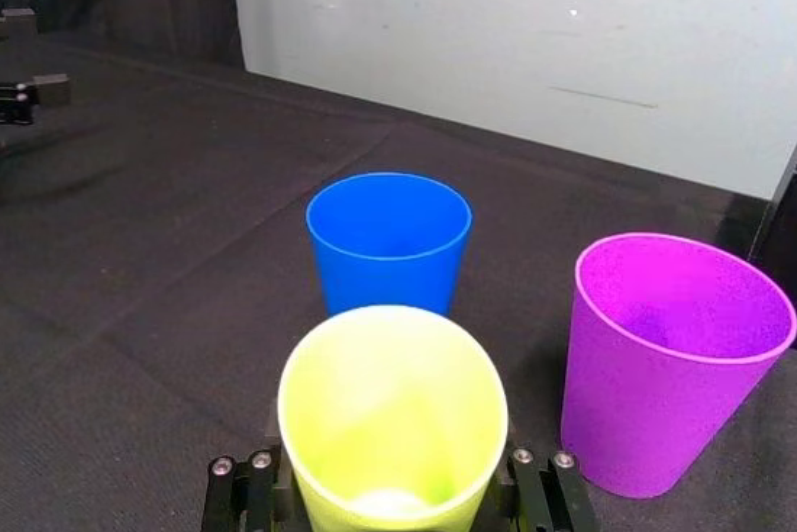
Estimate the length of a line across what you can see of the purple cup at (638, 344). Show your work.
Real size ≈ 6.0 cm
Edges: (574, 291), (727, 419)
Size in pixels = √((727 - 574)² + (419 - 291)²) = 199 px
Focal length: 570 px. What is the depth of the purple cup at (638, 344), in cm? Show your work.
Distance from the camera = focal length × real size / size in pixels = 570 × 6.0 / 199 = 17.2 cm
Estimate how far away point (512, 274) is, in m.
0.32
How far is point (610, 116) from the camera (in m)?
0.66
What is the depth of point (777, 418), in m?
0.24
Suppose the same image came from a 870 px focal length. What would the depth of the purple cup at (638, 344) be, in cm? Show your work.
Distance from the camera = focal length × real size / size in pixels = 870 × 6.0 / 199 = 26.2 cm
